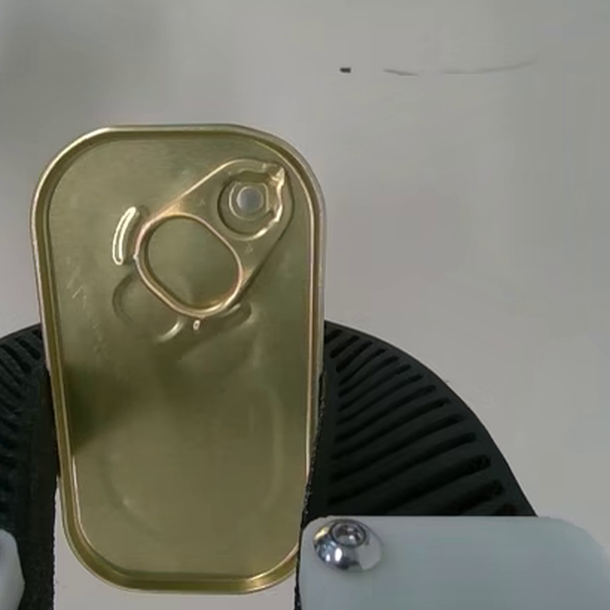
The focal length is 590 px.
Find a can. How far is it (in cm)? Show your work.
Position in the image: (177, 234)
Edge pixels: (177, 127), (177, 589)
Size in the image = 589 - 127 = 462 px
Real size ≈ 8.7 cm
Distance = focal length · real size / size in the image = 590 · 8.7 / 462 = 11.1 cm
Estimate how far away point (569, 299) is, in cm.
34.0
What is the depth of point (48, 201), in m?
0.101
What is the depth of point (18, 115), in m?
0.334
